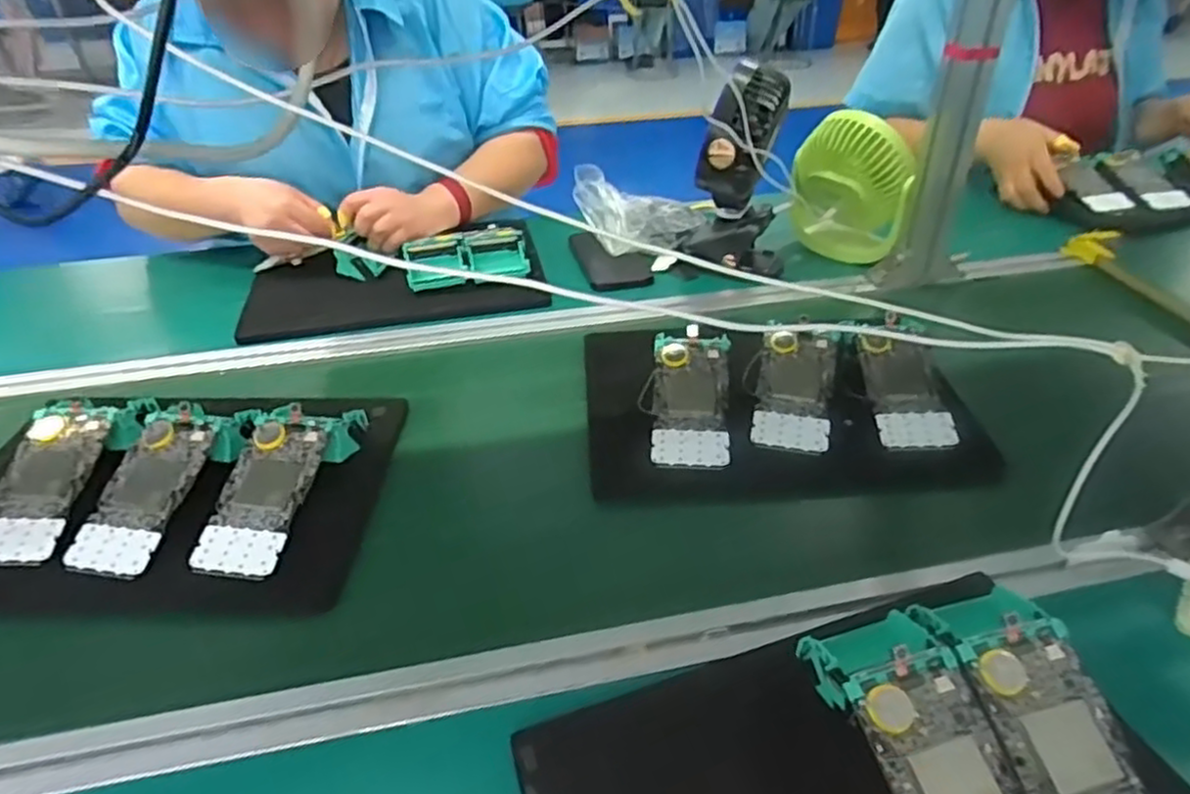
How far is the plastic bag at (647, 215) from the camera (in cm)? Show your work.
Edge pixels: (575, 168), (705, 222)
Actual span: about 18.1 cm
Apparent span = sqrt((705 - 575)^2 + (222 - 168)^2) = 141 px
Focal length: about 730 px
Depth = focal length * actual span / apparent span = 730 * 18.1 / 141 = 93.7 cm
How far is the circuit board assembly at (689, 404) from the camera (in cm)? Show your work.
Edge pixels: (689, 324), (691, 468)
Actual span: about 12.9 cm
Apparent span = sqrt((691 - 689)^2 + (468 - 324)^2) = 144 px
Depth = focal length * actual span / apparent span = 730 * 12.9 / 144 = 65.4 cm
